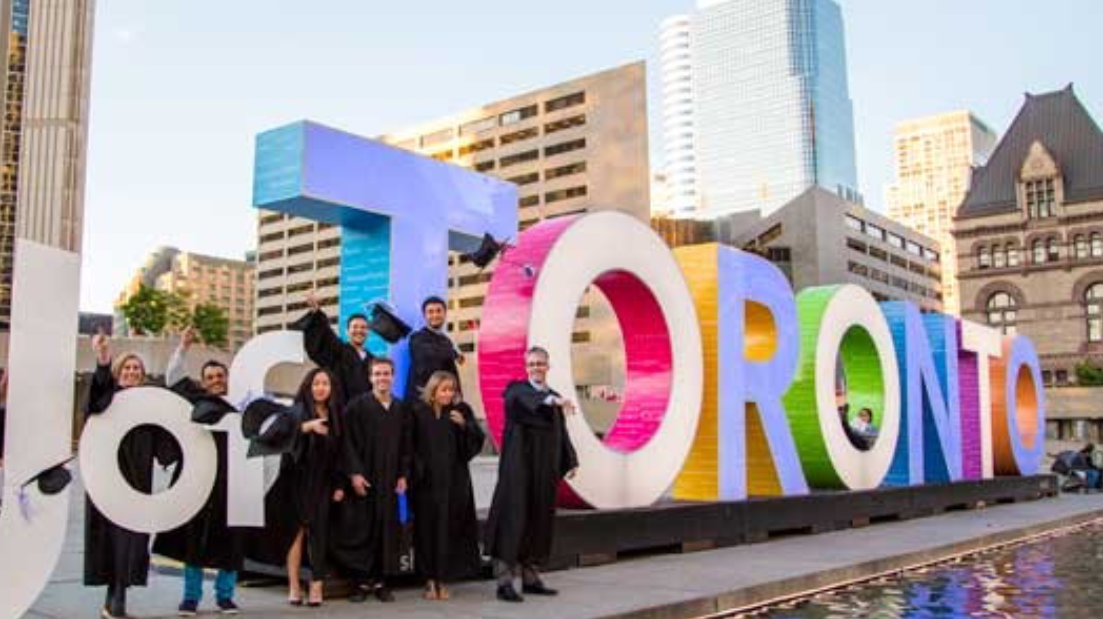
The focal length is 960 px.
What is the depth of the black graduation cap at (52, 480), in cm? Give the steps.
Endpoints: (26, 484), (69, 466)
Actual size ≈ 26.4 cm
Size in pixels = √((69 - 26)² + (484 - 466)²) = 47 px
Distance = focal length × actual size / size in pixels = 960 × 26.4 / 47 = 539.2 cm
